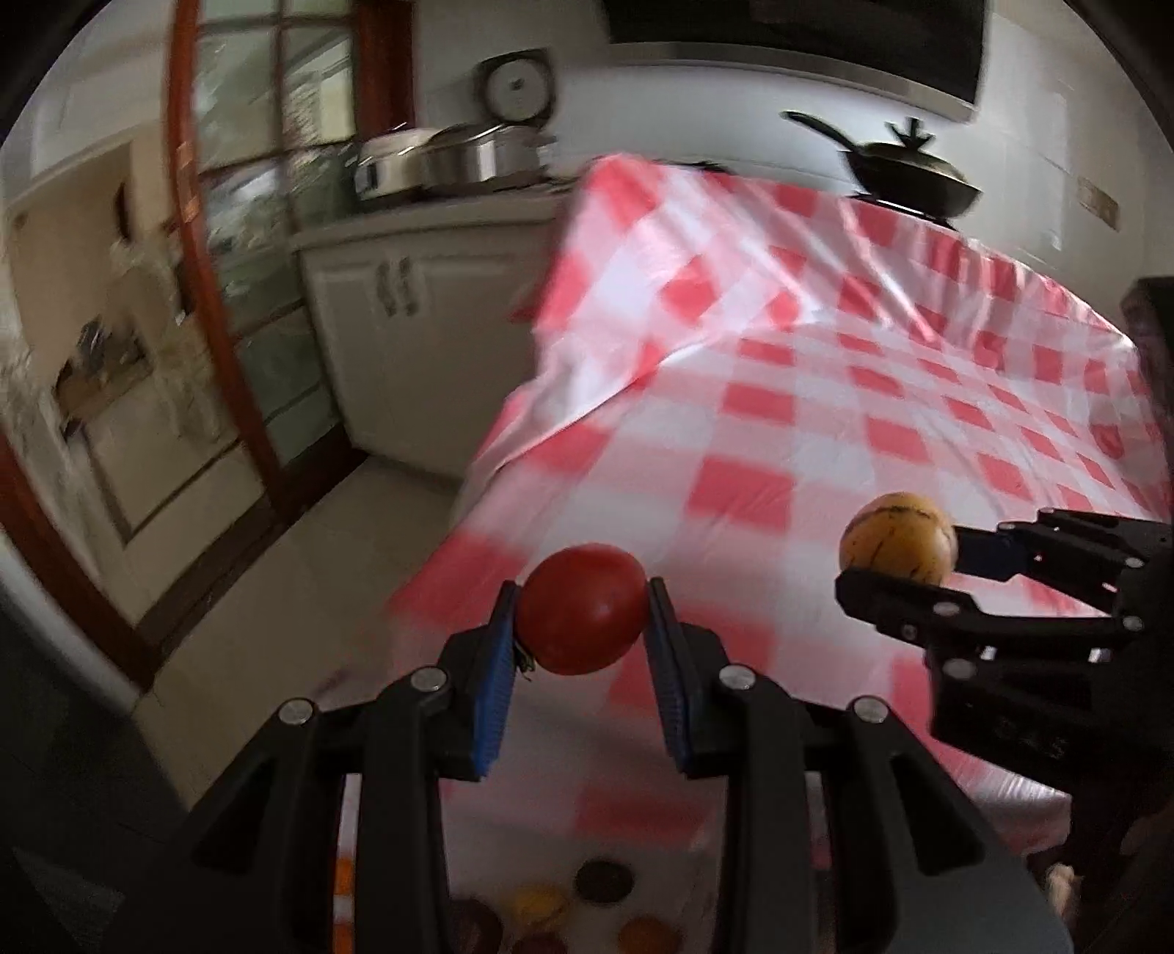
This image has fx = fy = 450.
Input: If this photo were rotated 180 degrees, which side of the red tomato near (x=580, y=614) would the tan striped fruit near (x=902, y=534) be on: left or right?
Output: left
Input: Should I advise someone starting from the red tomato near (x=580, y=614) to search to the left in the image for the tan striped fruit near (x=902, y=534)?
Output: no
